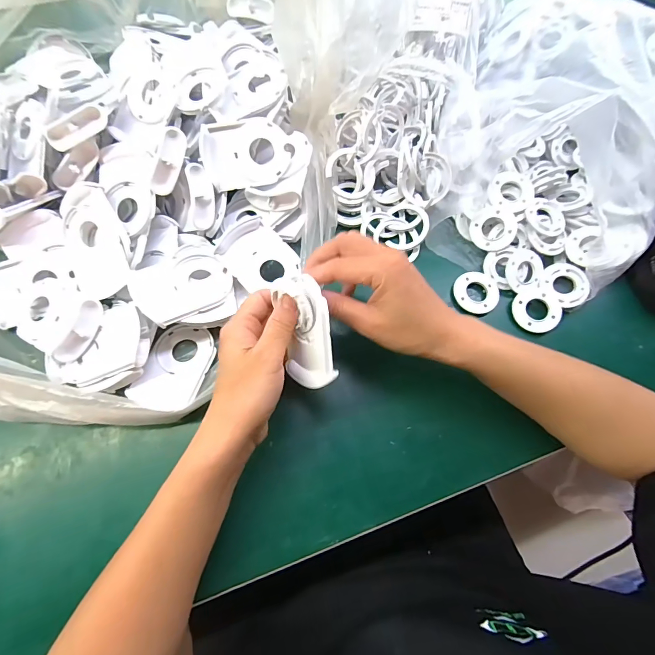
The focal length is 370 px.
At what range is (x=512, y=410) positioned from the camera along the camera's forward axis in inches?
12.64

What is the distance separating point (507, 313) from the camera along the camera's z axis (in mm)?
370

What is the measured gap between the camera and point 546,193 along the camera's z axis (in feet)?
1.33

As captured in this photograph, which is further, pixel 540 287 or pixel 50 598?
pixel 540 287

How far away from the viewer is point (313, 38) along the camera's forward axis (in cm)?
33.5

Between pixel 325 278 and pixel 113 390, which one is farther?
pixel 113 390

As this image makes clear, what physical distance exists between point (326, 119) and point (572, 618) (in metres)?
0.44

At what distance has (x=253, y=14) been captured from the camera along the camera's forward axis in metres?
0.42

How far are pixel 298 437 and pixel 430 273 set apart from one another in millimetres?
218

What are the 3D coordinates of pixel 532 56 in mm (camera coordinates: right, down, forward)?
(236, -313, 422)

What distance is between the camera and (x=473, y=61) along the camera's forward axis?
1.335ft

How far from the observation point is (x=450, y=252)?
0.39 m

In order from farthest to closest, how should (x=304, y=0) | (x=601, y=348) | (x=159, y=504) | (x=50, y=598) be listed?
(x=601, y=348) > (x=304, y=0) > (x=50, y=598) > (x=159, y=504)

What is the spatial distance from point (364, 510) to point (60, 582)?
24.0 cm

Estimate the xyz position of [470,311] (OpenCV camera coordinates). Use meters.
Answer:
(0.141, -0.016, 0.362)

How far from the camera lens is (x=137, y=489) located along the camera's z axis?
0.984ft

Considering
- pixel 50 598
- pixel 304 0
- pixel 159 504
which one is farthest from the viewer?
pixel 304 0

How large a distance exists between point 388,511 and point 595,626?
14.0cm

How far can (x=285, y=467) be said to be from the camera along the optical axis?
31.3 cm

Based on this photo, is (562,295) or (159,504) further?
(562,295)

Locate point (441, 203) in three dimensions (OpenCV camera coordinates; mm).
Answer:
(120, -131, 387)

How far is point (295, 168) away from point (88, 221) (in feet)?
0.65

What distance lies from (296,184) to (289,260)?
0.08 meters
